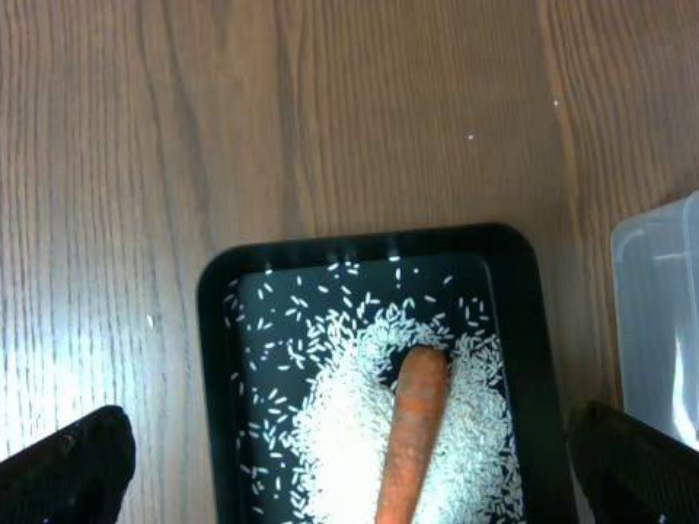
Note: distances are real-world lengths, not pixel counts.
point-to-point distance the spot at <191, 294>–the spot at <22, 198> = 0.108 m
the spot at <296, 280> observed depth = 0.281 m
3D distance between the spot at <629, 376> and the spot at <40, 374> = 0.357 m
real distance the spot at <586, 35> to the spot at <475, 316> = 0.228 m
